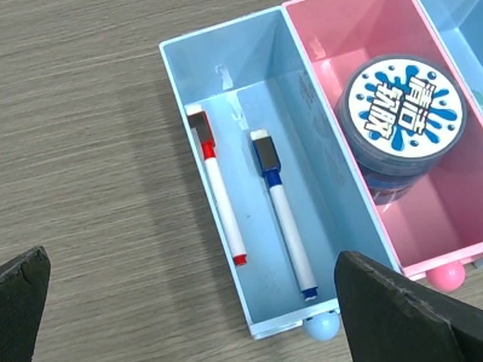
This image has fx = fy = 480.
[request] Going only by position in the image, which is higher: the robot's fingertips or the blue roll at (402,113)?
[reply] In the image, the blue roll at (402,113) appears higher than the robot's fingertips.
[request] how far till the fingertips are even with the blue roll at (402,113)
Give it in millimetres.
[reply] Estimated 110 millimetres.
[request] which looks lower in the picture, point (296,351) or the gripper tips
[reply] In the picture, point (296,351) appears lower than the gripper tips.
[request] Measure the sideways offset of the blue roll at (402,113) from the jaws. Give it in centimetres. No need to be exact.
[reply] Around 10 centimetres to the right.
